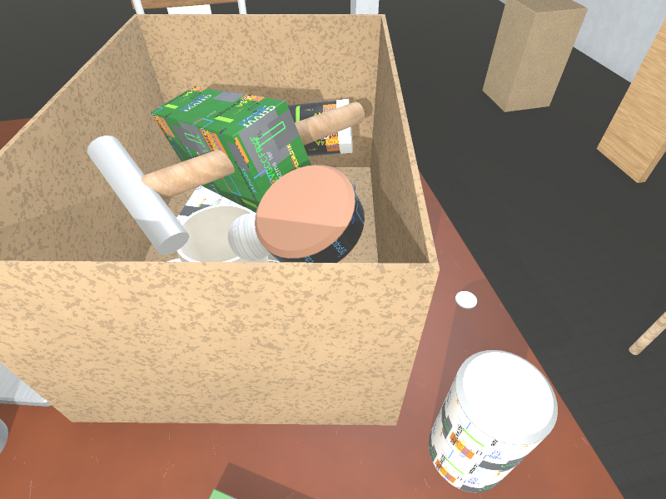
Q1. Which one is deeper in the image, the coin seen at (466, 299) or the box seen at (238, 135)?
A1. the coin

Q2. Now determine: the surface at (435, 86) or the hammer seen at (187, 175), which is farther from the camera?
A2. the surface at (435, 86)

Q3. Does the gap between the lens and the surface at (469, 200) exceed 3.1 m?
A3. no

Q4. How far is it from the coin seen at (466, 299) over to the can seen at (491, 420) in m?
A4. roughly 0.225 m

Q5. Where along the depth axis is the can seen at (491, 420), counting from the camera in m?
A5. roughly 0.265 m

Q6. What's the distance from my viewpoint to the surface at (285, 128) in m?
A6. roughly 0.370 m

Q7. Camera-to-surface at (124, 395) range in m?
A7. roughly 0.343 m

